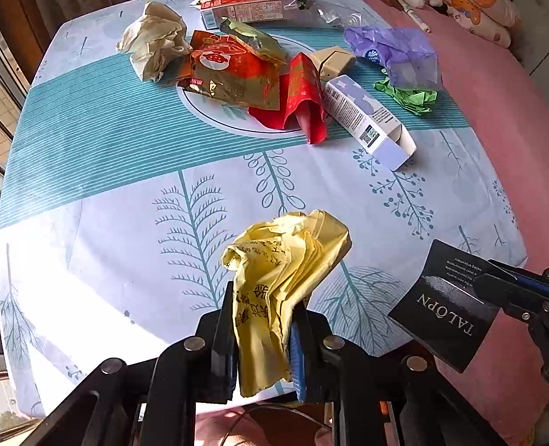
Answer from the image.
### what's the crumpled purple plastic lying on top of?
Crumpled green wrapper

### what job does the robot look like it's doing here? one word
Tidying

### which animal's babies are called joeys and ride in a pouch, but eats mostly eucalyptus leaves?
Koala

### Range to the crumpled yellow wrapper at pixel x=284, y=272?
102 mm

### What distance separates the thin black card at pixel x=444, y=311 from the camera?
120 mm

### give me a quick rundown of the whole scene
A black gripper is holding a crumpled yellow wrapper over a table with a white and teal plant-patterned cloth. At the far end there's a pile of crumpled paper, shiny packets and small boxes. Another black gripper on the right has a dark printed card.

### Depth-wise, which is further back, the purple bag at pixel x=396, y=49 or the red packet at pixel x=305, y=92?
the purple bag

